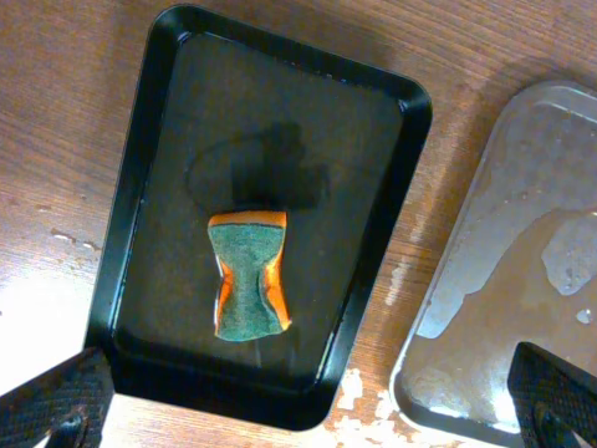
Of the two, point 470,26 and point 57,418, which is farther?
point 470,26

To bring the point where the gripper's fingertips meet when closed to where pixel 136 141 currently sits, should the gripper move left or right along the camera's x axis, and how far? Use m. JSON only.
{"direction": "left", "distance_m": 0.110}

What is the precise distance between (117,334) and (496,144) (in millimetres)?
337

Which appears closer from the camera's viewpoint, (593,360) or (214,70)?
(214,70)

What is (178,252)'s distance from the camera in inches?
12.51

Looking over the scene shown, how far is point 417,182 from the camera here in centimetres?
31.6

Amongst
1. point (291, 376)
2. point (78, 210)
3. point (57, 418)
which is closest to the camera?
point (57, 418)

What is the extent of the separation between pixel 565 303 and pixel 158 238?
345 mm

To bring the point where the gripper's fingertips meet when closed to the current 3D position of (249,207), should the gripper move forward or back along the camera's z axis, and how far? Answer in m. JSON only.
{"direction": "forward", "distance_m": 0.218}

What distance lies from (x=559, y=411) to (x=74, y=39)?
0.338m

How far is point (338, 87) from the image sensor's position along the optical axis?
0.296m

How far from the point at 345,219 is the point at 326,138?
0.211ft

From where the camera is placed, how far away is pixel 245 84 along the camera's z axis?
0.963 feet

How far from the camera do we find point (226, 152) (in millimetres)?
303

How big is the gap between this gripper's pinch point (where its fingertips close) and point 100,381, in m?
0.047

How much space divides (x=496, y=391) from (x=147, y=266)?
0.322 meters

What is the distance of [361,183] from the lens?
31.2 centimetres

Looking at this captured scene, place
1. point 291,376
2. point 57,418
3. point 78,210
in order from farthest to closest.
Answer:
point 291,376 > point 78,210 > point 57,418

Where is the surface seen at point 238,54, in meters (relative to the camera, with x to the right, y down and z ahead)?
(-0.043, -0.121, 0.289)

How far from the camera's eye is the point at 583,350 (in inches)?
13.77

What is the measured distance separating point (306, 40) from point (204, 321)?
9.09 inches

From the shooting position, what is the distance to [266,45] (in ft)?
0.901

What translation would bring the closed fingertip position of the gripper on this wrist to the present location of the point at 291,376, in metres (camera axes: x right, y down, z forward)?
(-0.008, 0.096, 0.249)

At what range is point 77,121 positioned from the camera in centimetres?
29.7

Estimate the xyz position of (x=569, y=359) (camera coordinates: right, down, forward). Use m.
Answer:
(0.244, 0.122, 0.351)

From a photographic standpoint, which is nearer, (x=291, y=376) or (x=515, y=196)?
(x=515, y=196)

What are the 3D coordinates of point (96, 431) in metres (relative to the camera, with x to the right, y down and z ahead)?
(-0.046, 0.047, 0.092)
